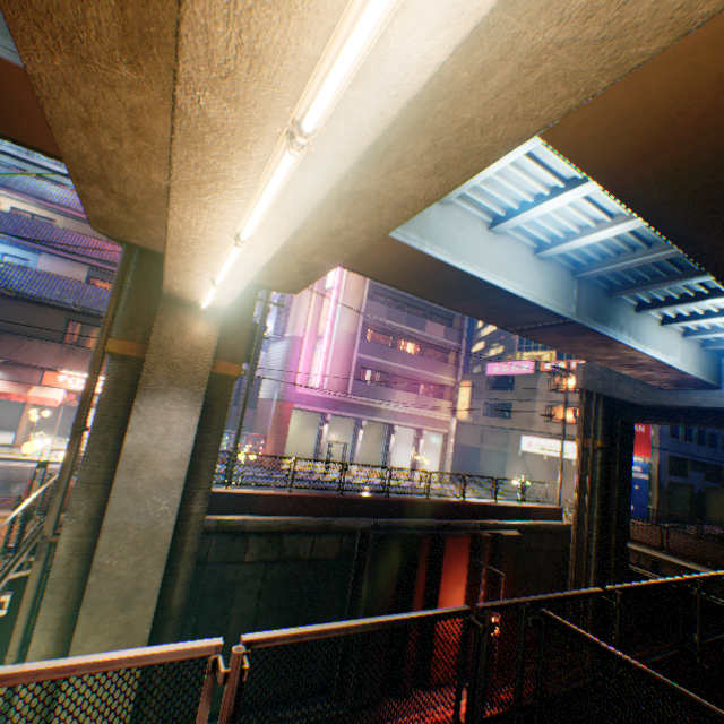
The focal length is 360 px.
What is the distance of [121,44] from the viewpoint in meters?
3.20

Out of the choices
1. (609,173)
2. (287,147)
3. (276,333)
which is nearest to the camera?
(287,147)

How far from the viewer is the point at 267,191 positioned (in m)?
3.76

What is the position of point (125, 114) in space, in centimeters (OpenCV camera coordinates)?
(-264, -275, 403)

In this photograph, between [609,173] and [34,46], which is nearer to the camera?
[34,46]

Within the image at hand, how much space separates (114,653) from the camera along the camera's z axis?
2.35 meters

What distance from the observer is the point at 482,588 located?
1570 centimetres

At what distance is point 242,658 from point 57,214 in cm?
2910

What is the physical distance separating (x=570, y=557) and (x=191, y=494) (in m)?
19.7

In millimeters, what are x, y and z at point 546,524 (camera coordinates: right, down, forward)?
(10155, 8913, 19875)

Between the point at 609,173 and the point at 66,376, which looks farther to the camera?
the point at 66,376

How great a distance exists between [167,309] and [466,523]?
15.4 m

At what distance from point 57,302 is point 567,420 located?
3789 centimetres

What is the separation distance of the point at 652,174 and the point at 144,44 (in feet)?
19.4

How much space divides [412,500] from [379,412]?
12001mm

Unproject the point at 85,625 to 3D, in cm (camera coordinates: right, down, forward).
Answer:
(-615, 585, 805)

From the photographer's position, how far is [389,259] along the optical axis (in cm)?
839

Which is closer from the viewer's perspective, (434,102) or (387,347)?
(434,102)

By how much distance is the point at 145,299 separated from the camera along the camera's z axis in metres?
9.27

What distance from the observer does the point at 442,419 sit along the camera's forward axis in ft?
101

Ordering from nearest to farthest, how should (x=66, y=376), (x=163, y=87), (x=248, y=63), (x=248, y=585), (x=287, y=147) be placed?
(x=248, y=63), (x=287, y=147), (x=163, y=87), (x=248, y=585), (x=66, y=376)

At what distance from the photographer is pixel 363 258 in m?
8.55

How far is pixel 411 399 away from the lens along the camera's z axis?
2908 cm
